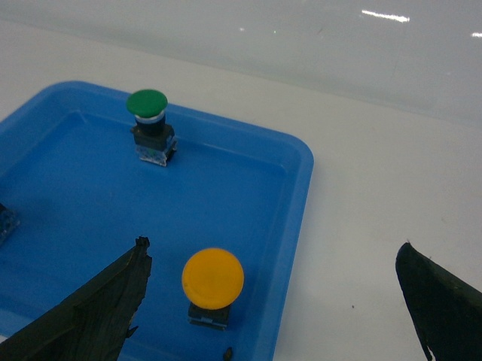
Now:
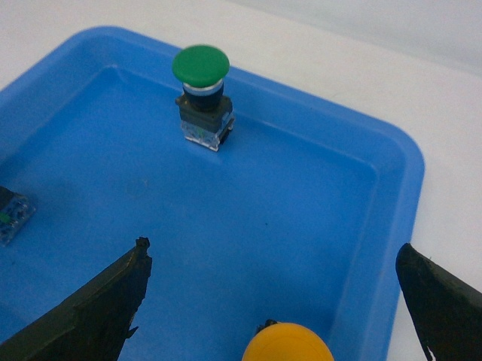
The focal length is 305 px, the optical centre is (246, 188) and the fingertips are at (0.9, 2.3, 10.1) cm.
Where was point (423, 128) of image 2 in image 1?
[318, 137]
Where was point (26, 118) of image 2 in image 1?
[7, 153]
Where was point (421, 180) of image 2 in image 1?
[311, 170]
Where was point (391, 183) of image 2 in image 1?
[292, 176]
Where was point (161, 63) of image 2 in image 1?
[117, 106]
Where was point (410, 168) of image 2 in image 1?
[303, 163]
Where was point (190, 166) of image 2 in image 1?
[145, 179]
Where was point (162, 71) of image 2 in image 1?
[118, 112]
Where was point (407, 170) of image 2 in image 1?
[301, 165]
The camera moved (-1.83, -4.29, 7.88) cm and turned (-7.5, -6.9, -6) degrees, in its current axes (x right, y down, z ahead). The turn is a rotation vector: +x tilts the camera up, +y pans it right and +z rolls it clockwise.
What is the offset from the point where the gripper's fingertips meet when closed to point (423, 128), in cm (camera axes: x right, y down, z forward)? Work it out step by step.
In image 1: (318, 137)
Lens distortion: small
Without the rotation = (318, 137) rotated by (7.5, 6.9, 6) degrees = (369, 102)
Parallax in x = 369 - 423 = -54 px
Pixels from centre = 369 - 246 = 123 px
Depth = (focal length · move right - pixels from centre · move ahead) / parallax = (305 · (-1.83) - 123 · 7.88) / (-54) = (-558.15 - 969.24) / (-54) = -1527.39 / (-54) = 28.3 cm
Right of the camera ≈ 16.6 cm
Down from the camera ≈ -5.6 cm
From the fingertips = (right, down, depth) - fingertips = (16.6, -5.6, 28.3) - (0.9, 2.3, 10.1) = (15.7, -7.9, 18.2) cm
Between the fingers? no
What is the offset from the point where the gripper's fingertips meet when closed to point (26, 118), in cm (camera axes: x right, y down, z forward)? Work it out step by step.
In image 1: (7, 153)
Lens distortion: small
Without the rotation = (7, 153) rotated by (7.5, 6.9, 6) degrees = (62, 94)
Parallax in x = 62 - 26 = 36 px
Pixels from centre = 62 - 246 = -184 px
Depth = (focal length · move right - pixels from centre · move ahead) / parallax = (305 · (-1.83) - (-184) · 7.88) / 36 = (-558.15 - (-1449.92)) / 36 = 891.77 / 36 = 24.8 cm
Right of the camera ≈ -18.0 cm
Down from the camera ≈ -5.8 cm
From the fingertips = (right, down, depth) - fingertips = (-18.0, -5.8, 24.8) - (0.9, 2.3, 10.1) = (-18.9, -8.1, 14.7) cm
Between the fingers? no
